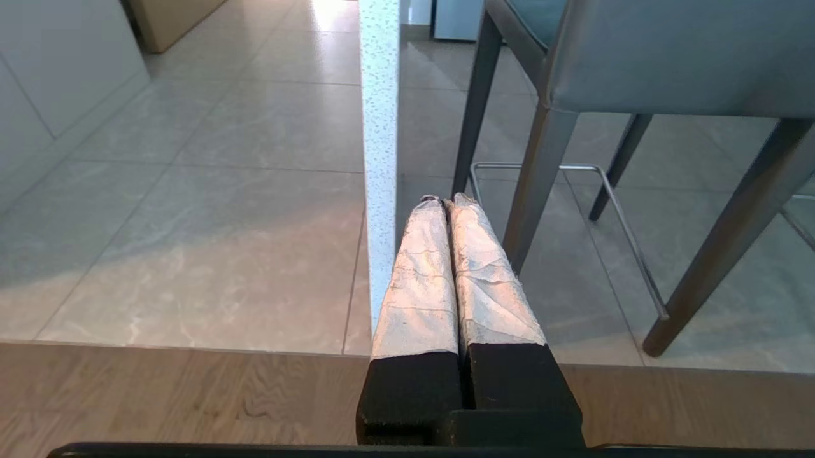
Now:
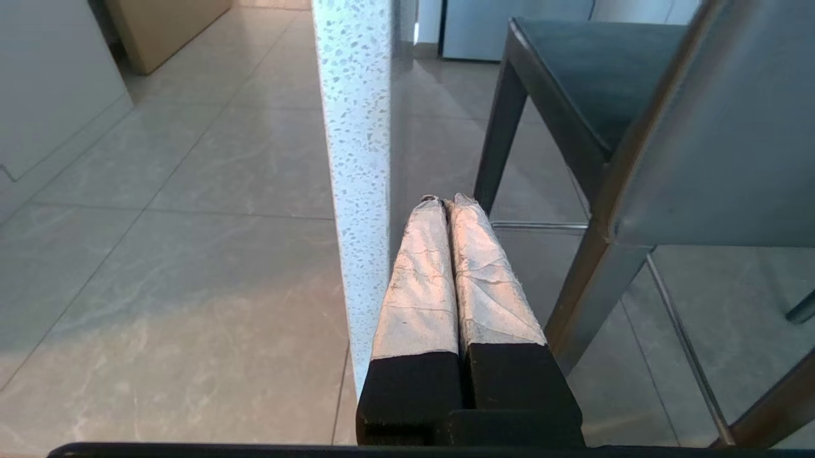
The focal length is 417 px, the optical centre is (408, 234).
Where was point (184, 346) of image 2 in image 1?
[215, 267]
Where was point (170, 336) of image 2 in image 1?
[203, 259]
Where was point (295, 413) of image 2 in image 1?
[313, 314]
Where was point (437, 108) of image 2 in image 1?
[429, 82]
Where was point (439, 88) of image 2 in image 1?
[430, 65]
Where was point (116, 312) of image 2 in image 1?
[154, 242]
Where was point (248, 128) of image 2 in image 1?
[257, 99]
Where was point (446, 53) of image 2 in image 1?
[436, 35]
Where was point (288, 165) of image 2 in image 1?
[296, 129]
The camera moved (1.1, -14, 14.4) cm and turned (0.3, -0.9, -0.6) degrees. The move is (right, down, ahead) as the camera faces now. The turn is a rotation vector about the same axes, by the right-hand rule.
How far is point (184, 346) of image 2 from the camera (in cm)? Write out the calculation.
Same point in image 1: (215, 267)
Lens distortion: small
With the camera's turn undone = (215, 267) rotated by (-0.3, 0.9, 0.6) degrees = (222, 267)
Shift in y = 267 - 346 = -79 px
Pixels from centre = 267 - 234 = 33 px
Depth = (focal length · move down - pixels from centre · move ahead) / shift = (417 · (-14) - 33 · 14.4) / (-79) = (-5838 - 475.2) / (-79) = -6313.2 / (-79) = 79.9 cm
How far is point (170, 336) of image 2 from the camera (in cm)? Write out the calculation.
Same point in image 1: (203, 259)
Lens distortion: small
With the camera's turn undone = (203, 259) rotated by (-0.3, 0.9, 0.6) degrees = (211, 259)
Shift in y = 259 - 336 = -77 px
Pixels from centre = 259 - 234 = 25 px
Depth = (focal length · move down - pixels from centre · move ahead) / shift = (417 · (-14) - 25 · 14.4) / (-77) = (-5838 - 360) / (-77) = -6198 / (-77) = 80.5 cm
